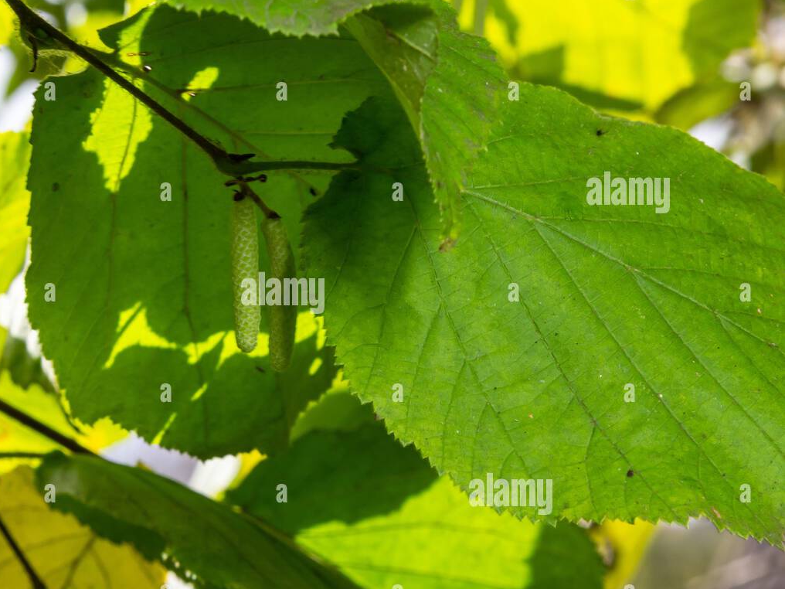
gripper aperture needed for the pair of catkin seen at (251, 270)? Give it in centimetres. about 1.0 centimetres
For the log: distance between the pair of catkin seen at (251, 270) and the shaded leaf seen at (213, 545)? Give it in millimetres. about 64 millimetres
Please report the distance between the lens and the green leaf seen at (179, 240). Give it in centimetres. about 27.9 centimetres
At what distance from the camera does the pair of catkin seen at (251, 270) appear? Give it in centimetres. about 25.4 centimetres
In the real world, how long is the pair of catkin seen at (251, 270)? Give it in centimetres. about 2.9 centimetres
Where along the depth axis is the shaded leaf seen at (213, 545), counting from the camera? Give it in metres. about 0.291 metres
